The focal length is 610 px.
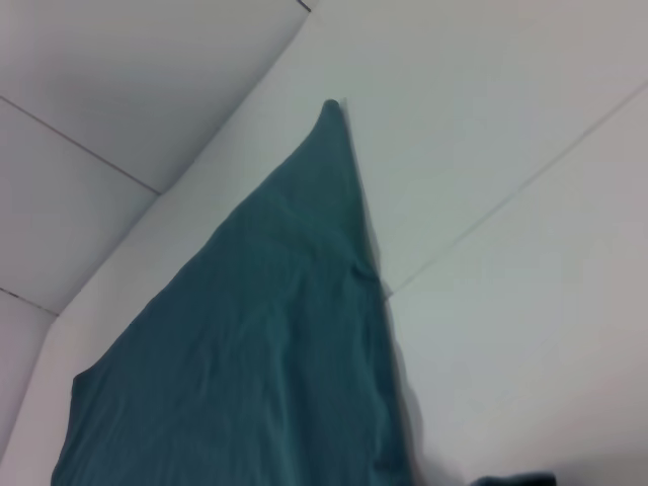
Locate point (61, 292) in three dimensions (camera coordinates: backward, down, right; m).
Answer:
(-1.152, 0.086, -0.500)

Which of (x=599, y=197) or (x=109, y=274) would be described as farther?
(x=109, y=274)

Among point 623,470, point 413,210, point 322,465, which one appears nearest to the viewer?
point 623,470

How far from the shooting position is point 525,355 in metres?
0.29

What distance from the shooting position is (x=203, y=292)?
64.9cm

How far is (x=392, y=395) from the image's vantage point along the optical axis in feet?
1.12

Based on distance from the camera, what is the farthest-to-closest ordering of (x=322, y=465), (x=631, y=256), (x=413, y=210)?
(x=413, y=210)
(x=322, y=465)
(x=631, y=256)

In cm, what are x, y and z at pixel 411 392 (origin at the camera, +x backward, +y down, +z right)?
(-33.5, 8.0, 4.5)

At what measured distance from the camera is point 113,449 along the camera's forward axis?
0.62 meters

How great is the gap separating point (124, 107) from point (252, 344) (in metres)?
0.54

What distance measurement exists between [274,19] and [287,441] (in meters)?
0.62

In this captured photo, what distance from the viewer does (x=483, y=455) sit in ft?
0.92

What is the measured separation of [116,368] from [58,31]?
447mm

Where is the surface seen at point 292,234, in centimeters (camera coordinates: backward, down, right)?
(-54.7, -1.0, -3.4)

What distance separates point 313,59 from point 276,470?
0.53m

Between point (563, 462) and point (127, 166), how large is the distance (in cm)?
85.4

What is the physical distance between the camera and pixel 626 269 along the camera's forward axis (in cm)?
26.9

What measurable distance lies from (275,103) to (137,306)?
0.32 metres

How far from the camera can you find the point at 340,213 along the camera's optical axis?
19.59 inches

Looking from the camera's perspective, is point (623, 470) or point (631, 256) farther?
point (631, 256)

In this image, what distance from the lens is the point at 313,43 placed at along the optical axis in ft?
2.60

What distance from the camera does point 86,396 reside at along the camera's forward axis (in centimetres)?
76.5

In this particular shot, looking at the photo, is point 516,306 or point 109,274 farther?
point 109,274
